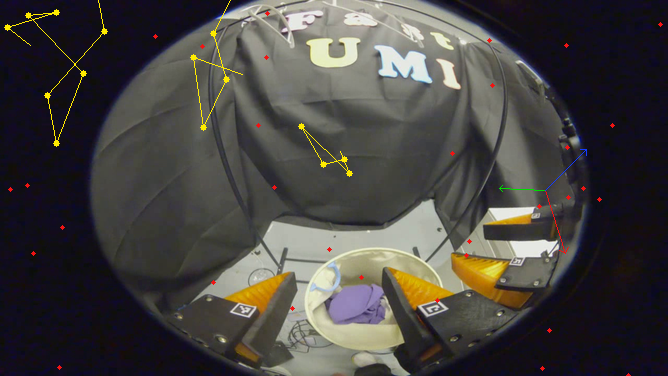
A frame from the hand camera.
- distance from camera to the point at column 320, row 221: 1202mm
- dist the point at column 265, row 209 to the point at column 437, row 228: 1355mm
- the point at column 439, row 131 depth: 805mm
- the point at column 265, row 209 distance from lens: 1134mm
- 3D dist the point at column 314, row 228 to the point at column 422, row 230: 836mm
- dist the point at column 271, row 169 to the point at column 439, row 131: 1092mm
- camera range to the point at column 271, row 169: 1024mm
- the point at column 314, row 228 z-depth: 1159mm
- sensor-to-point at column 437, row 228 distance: 1150mm
